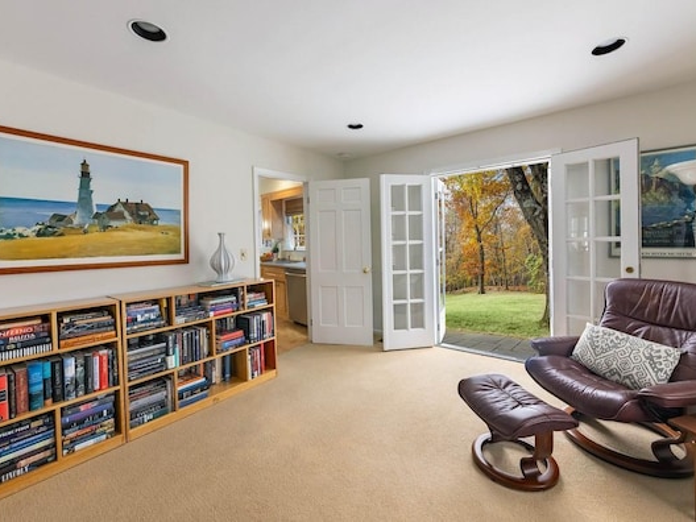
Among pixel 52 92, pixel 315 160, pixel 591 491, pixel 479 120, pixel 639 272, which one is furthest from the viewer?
pixel 315 160

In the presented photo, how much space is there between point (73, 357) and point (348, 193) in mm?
3052

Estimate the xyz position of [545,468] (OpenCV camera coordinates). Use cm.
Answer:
(106, 112, 183)

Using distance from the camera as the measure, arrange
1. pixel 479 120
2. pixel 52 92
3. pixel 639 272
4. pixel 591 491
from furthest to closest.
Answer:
1. pixel 479 120
2. pixel 639 272
3. pixel 52 92
4. pixel 591 491

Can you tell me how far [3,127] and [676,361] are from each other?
419cm

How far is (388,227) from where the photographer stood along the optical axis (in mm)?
3928

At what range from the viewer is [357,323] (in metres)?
4.13

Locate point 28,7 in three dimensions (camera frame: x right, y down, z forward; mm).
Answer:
(-1544, -1225, 1604)

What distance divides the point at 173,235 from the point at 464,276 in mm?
6006

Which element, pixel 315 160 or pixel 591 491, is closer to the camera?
pixel 591 491

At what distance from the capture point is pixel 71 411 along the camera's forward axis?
2014 mm

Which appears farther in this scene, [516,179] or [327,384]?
[516,179]

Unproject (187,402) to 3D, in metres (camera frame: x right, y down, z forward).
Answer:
(-1.23, 1.08, 2.57)

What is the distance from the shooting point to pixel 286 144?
3988 millimetres

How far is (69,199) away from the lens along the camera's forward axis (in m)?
2.31

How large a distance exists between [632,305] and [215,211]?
343 centimetres

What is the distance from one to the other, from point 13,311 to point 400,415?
2479 mm

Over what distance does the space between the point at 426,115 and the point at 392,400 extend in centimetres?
257

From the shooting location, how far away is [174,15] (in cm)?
168

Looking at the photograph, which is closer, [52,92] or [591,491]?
[591,491]

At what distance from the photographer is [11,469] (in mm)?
1777

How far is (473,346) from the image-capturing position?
4.10 metres

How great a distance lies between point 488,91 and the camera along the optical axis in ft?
8.94
